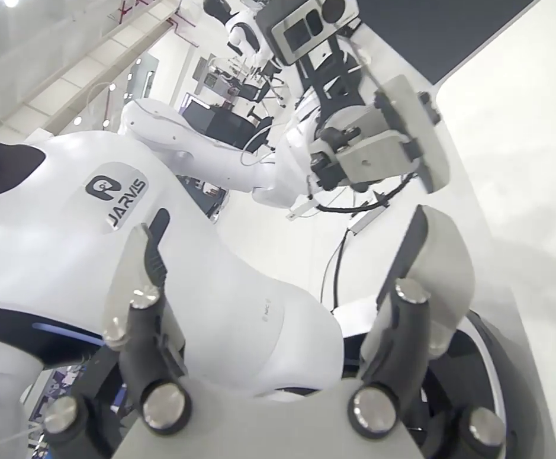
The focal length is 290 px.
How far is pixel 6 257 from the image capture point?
246 mm

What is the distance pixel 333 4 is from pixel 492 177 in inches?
15.90

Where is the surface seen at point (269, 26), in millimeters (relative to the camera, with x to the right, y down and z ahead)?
(-3, -135, 180)

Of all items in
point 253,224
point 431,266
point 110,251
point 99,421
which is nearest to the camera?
point 99,421

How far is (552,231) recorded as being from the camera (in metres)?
0.348

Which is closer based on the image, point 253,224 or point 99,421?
point 99,421

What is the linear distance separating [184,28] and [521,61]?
23.586 feet

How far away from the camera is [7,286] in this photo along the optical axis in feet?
0.786

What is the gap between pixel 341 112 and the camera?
0.224 meters

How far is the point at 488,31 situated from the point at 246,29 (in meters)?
1.674

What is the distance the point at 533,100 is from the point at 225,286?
56.0 cm

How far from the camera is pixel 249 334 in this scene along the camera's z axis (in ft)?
1.446

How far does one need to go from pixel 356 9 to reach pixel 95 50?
6.706 m

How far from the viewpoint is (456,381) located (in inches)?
27.16

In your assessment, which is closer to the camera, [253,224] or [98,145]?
[98,145]

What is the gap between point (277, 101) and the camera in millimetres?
4211

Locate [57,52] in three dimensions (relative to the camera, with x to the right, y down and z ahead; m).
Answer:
(-3.784, -3.060, 4.378)

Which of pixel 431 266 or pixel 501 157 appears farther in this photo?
pixel 501 157

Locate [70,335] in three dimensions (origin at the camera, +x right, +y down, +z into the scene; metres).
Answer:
(-0.207, 0.108, 0.274)

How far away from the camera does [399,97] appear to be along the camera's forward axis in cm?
13.1

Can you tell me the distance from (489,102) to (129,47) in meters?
6.739

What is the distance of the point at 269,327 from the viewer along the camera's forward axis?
46.1 centimetres

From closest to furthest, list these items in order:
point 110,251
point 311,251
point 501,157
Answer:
1. point 110,251
2. point 501,157
3. point 311,251
